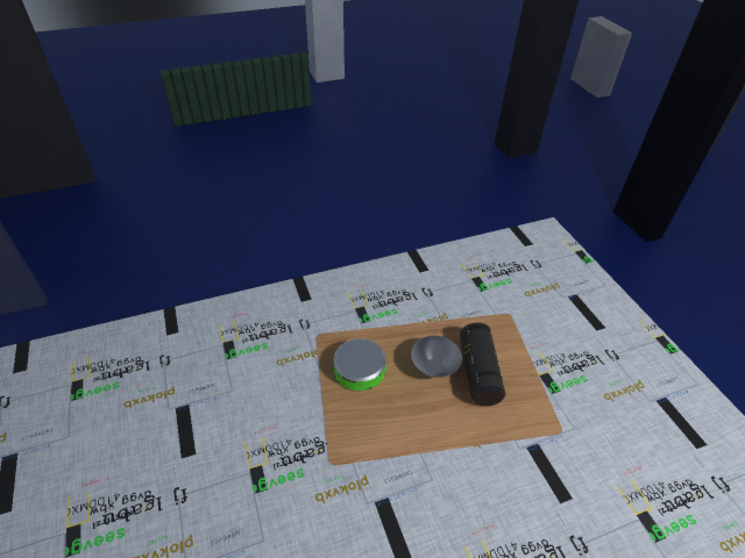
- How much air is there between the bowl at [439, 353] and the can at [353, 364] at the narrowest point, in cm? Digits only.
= 4.1
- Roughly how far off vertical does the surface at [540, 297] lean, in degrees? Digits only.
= 90
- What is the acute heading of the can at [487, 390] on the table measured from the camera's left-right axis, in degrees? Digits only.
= 88
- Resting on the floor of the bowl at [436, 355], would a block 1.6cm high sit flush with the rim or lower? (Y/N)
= Y
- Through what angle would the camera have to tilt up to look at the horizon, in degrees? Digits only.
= 45
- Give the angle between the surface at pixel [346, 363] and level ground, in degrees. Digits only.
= 0
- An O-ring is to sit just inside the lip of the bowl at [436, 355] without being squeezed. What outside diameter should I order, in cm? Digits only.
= 8.0
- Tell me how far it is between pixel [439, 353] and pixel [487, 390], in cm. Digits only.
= 11.9
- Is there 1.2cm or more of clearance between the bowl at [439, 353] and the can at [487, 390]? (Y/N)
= N
